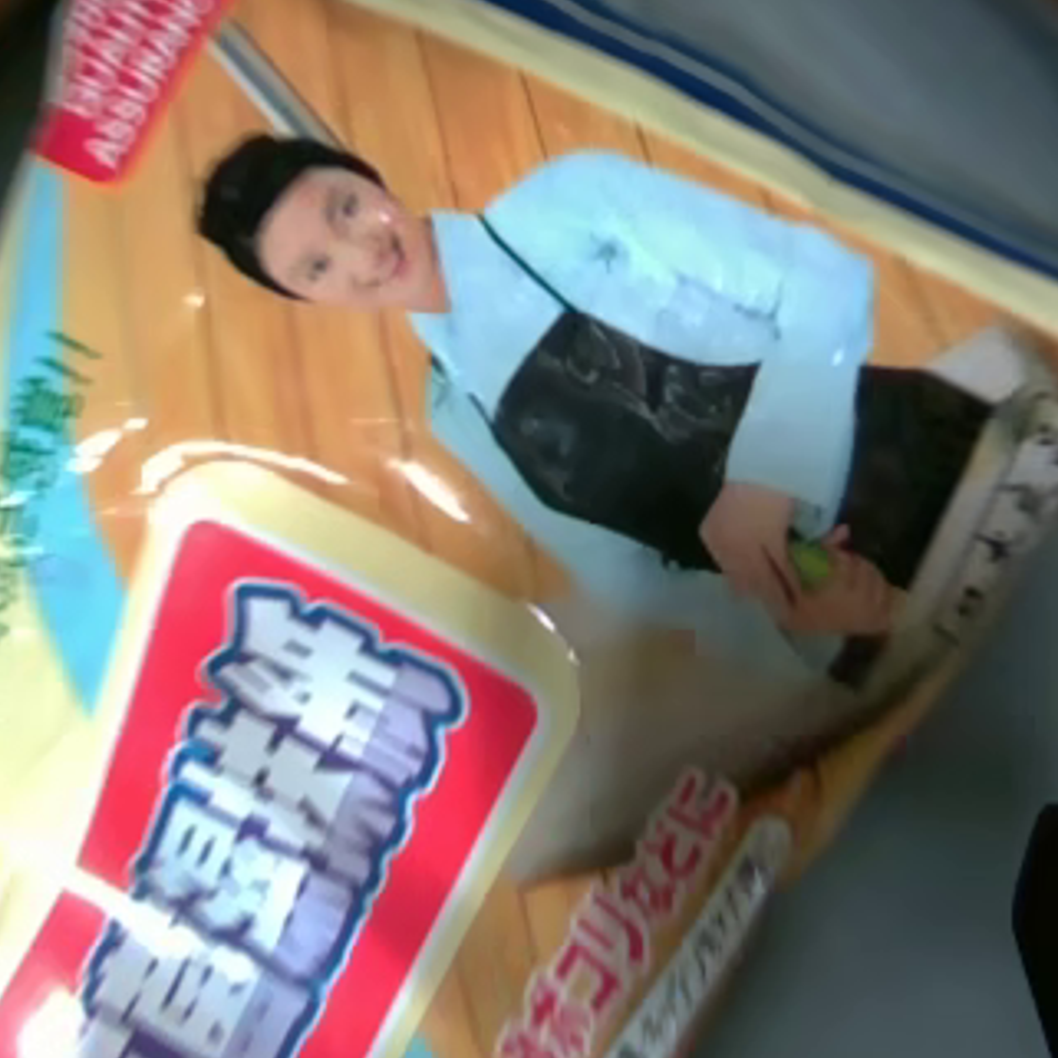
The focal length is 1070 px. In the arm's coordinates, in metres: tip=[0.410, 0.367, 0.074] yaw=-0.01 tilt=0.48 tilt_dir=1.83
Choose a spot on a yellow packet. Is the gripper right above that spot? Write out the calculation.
Yellow packet: at (519, 486)
Spot straight below the gripper: (529, 735)
Gap right in the picture ≈ 0.000 m
Gap up in the picture ≈ 0.034 m
Picture right, in the arm's axes = (cos(yaw), sin(yaw)) = (cos(-0.01), sin(-0.01)) = (1.000, -0.010)
Picture up, in the arm's axes = (-sin(yaw), cos(yaw)) = (0.010, 1.000)
Move = gap right * picture right + gap up * picture up = 0.000 * (1.000, -0.010) + 0.034 * (0.010, 1.000) = (0.000, 0.034) m
Goal = tip + move = (0.410, 0.367) + (0.000, 0.034) = (0.410, 0.401) m
Distance to move = sqrt(0.000^2 + 0.034^2) = 0.034 m
Lined up (within 0.02 m)? 0.034 >= 0.02, so no
